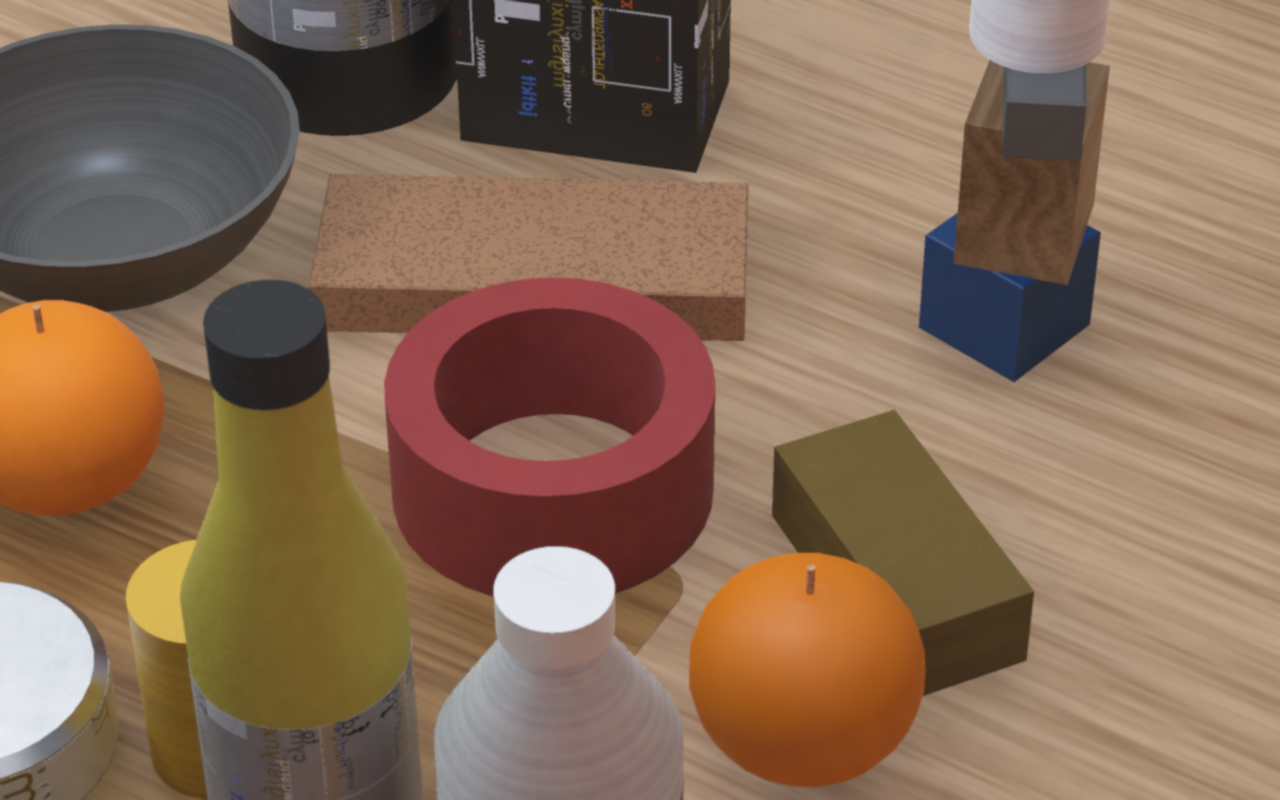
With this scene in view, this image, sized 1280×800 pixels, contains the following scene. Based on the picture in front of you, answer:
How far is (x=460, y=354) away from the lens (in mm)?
1054

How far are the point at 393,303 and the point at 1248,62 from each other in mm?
368

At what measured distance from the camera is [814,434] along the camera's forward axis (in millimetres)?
1038

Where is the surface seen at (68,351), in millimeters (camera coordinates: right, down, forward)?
(-185, -16, 1018)

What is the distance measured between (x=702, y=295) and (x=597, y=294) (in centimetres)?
5.6

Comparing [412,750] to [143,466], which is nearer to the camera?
[412,750]

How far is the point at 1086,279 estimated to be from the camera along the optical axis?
1.11 m

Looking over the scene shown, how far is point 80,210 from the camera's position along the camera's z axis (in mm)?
1173

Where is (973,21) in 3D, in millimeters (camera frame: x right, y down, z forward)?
(109, -124, 1034)

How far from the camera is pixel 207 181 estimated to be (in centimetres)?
117.7

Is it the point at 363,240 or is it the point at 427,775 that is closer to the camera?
the point at 427,775

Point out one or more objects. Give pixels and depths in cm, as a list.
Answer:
- box (528, 233): 113.4 cm

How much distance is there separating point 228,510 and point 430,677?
210 mm

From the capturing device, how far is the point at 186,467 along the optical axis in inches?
42.25

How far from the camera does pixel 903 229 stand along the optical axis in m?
1.17

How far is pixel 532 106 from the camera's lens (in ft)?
3.91

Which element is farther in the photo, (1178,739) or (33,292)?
(33,292)

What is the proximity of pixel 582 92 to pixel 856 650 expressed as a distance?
1.085 ft
